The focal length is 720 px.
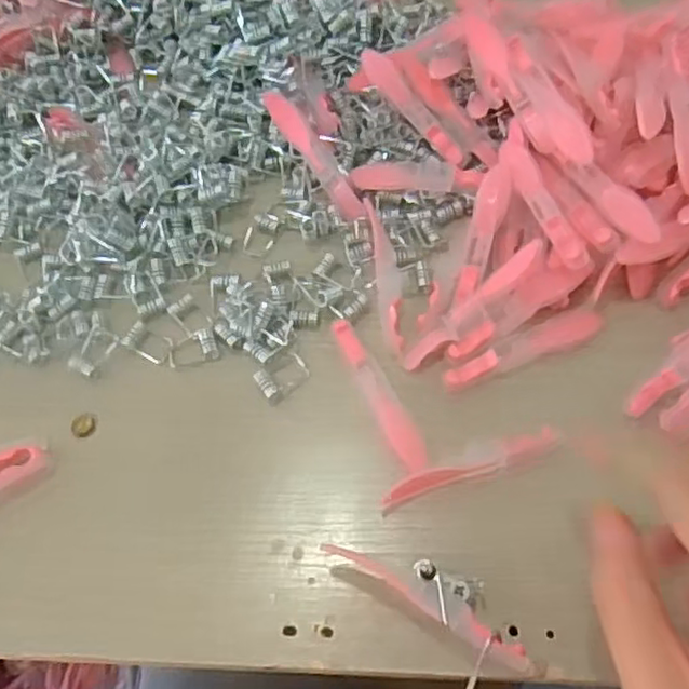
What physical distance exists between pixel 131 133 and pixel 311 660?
27.8 cm

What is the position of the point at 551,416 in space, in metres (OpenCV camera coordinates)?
(0.088, 0.030, 0.307)

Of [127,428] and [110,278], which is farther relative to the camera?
[110,278]

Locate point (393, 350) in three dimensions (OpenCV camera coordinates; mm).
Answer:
(22, 3, 325)

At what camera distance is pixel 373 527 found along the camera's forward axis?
0.954 ft

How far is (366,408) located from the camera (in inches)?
12.36

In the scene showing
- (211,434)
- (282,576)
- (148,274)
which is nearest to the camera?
(282,576)

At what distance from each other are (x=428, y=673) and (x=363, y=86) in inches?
10.97

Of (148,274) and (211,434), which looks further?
(148,274)

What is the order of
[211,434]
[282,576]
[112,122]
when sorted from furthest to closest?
[112,122]
[211,434]
[282,576]

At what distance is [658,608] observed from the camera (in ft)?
0.691

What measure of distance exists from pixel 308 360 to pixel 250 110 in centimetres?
15.8

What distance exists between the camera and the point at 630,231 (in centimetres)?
31.9

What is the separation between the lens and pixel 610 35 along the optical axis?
358 mm

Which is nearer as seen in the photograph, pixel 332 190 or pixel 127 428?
pixel 127 428

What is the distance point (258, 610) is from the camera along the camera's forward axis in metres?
0.279

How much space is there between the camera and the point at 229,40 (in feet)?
1.338

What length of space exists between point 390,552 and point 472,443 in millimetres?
56

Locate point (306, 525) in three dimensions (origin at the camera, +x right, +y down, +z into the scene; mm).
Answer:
(-16, 73, 294)

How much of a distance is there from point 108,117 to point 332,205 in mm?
141

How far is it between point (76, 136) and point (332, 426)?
0.700 ft

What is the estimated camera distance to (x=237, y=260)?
35.6 centimetres

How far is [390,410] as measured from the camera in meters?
0.312
